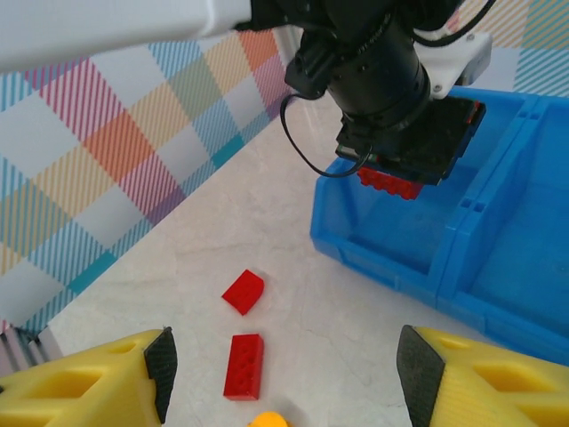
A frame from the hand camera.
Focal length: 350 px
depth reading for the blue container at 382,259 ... 35.9 centimeters.
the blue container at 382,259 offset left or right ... Right: 10.3 centimeters.
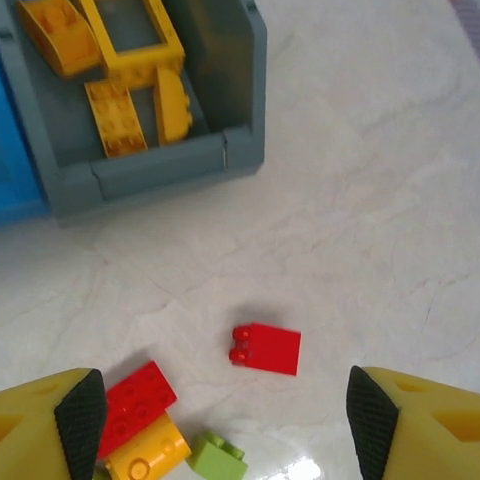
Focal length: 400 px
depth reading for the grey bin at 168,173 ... 27.0 centimeters.
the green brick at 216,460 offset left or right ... Left: 0.4 centimeters.
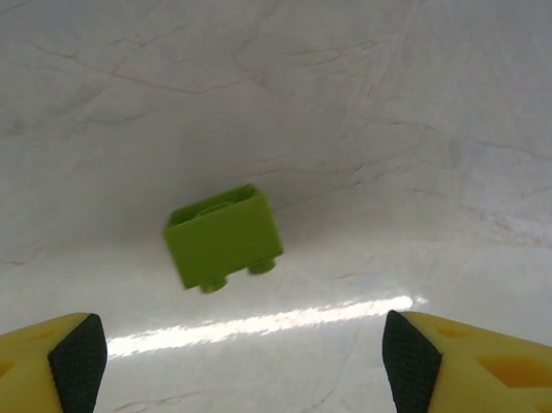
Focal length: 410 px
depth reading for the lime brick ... 11.7 centimeters.
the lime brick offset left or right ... Left: 0.6 centimeters.
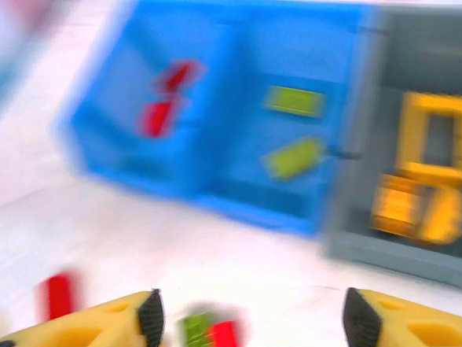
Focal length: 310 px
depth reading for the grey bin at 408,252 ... 27.3 centimeters.
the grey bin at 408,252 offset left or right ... Right: 14.1 centimeters.
